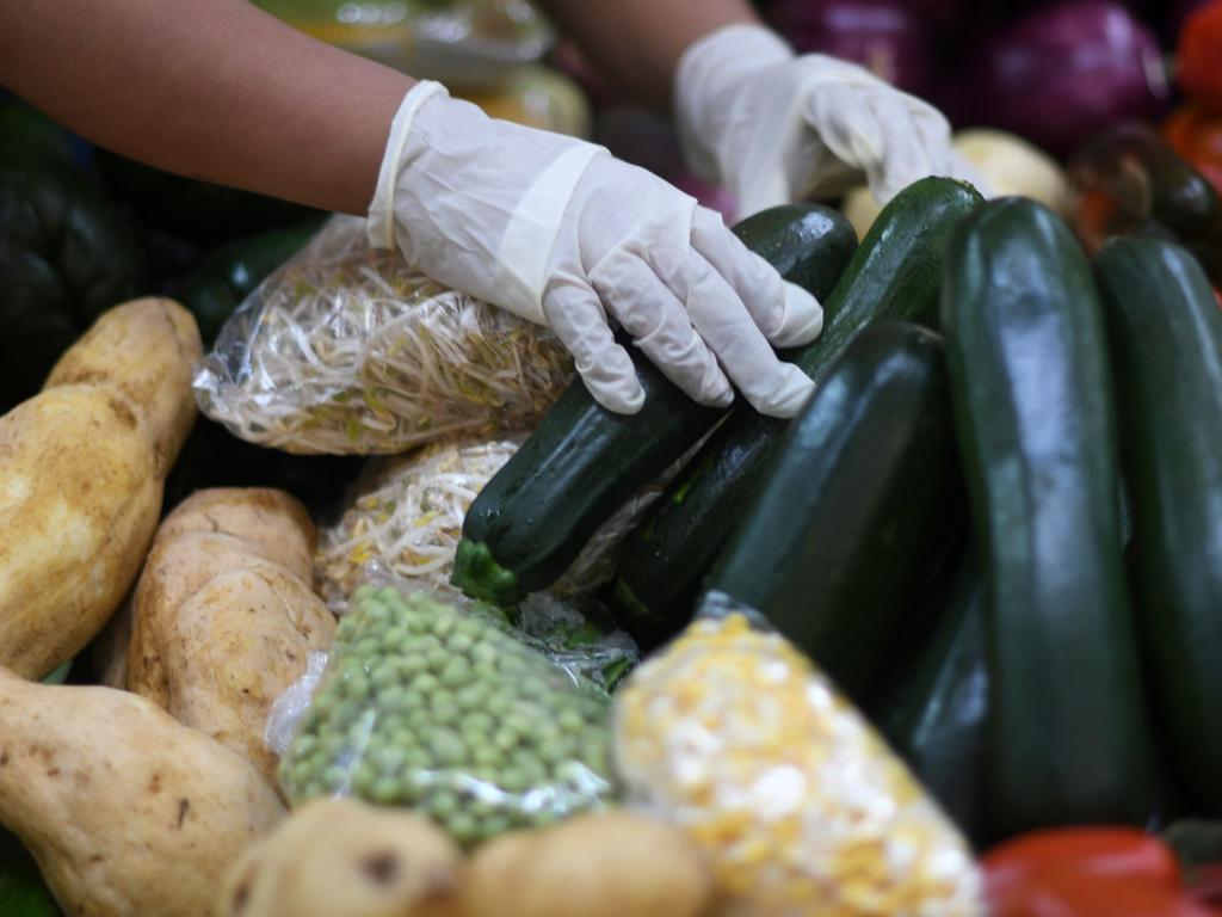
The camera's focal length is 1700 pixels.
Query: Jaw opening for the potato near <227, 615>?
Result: The potato near <227, 615>: about 81 mm.
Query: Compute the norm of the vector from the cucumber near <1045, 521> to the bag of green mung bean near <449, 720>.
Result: 202 mm or so.
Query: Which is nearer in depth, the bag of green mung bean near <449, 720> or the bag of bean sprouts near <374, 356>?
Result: The bag of green mung bean sits closer.
